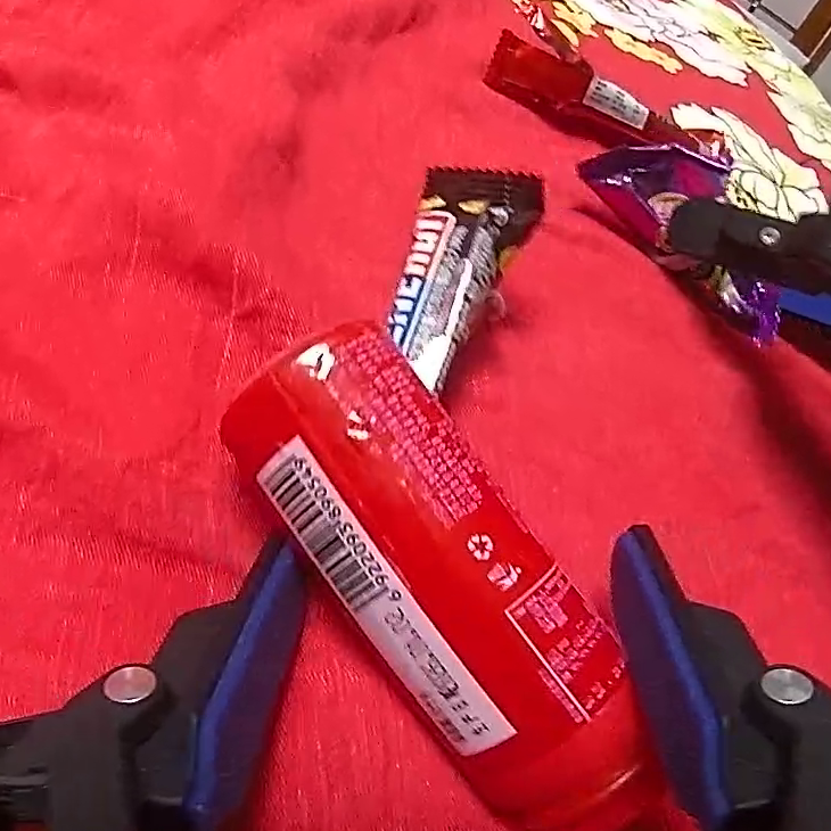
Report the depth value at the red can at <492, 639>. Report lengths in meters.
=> 0.099 meters.
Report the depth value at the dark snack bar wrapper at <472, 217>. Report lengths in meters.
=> 0.153 meters.
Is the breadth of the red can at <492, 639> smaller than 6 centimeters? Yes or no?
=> yes
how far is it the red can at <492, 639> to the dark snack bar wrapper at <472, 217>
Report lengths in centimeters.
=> My estimate is 9.2 centimeters.
